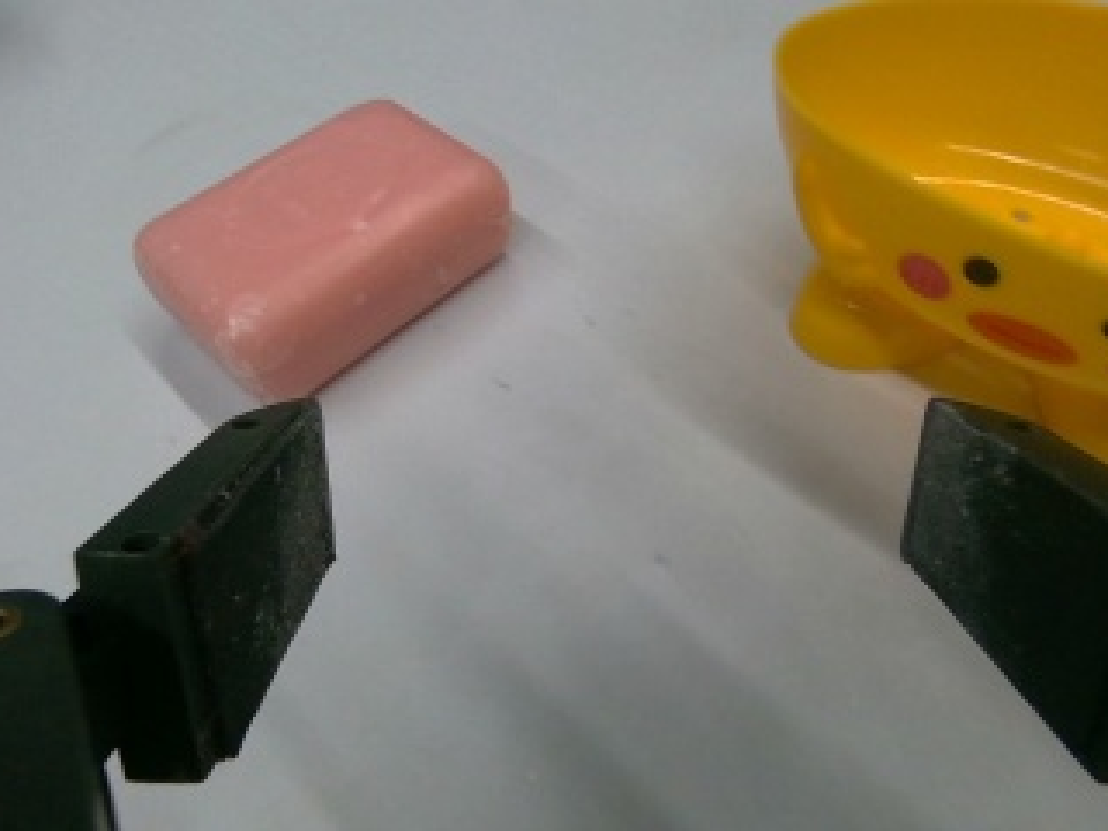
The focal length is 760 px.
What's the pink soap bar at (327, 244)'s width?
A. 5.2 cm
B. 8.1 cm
A.

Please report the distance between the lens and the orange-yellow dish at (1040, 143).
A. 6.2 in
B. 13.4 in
A.

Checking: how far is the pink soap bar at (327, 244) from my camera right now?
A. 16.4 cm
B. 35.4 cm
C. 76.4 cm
A.

